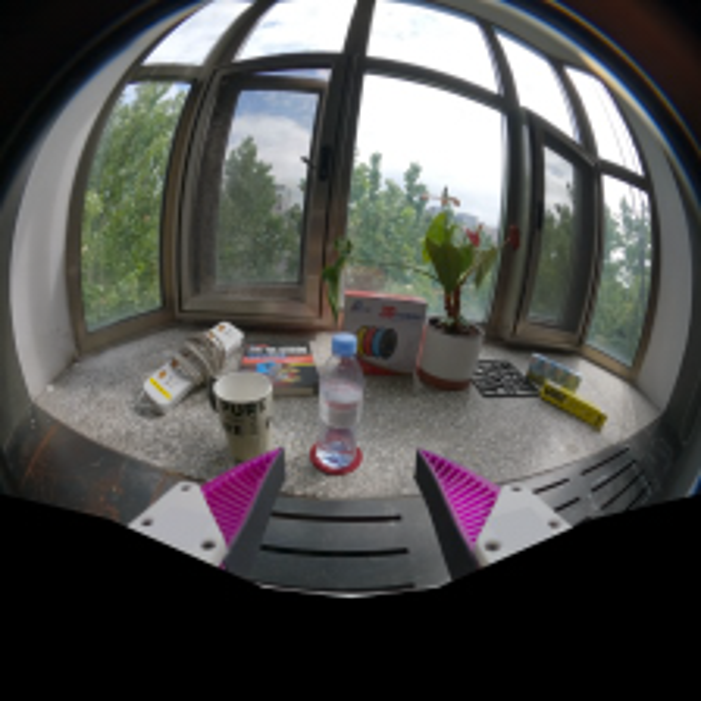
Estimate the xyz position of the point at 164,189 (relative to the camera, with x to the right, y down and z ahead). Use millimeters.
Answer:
(-701, -601, 699)

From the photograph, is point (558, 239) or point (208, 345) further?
point (558, 239)

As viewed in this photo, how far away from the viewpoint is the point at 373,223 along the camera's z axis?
884mm

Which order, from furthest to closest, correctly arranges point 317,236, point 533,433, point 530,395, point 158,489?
point 317,236, point 530,395, point 533,433, point 158,489

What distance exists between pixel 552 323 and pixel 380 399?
1.034 metres

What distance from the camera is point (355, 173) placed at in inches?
31.60

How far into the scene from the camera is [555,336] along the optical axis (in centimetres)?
100.5

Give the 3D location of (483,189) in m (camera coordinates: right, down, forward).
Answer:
(0.517, -0.625, 0.838)

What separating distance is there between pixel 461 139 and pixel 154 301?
1.356m

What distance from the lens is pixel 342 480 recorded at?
1.282 ft

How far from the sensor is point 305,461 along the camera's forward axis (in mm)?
420

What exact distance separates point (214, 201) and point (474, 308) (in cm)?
109.9

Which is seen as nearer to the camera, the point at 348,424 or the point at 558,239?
the point at 348,424

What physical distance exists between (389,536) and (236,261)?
3.084 ft

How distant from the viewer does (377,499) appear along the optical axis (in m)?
0.361

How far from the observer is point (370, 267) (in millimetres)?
951

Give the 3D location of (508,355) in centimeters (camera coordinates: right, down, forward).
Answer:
(62.8, 2.2, 96.4)

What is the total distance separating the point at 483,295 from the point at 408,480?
2.939 feet

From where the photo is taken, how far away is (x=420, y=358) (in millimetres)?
720

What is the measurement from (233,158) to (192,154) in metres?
0.161

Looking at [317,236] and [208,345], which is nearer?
[208,345]

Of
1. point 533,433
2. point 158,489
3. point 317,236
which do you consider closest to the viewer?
point 158,489

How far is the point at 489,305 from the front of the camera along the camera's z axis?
1.032 m
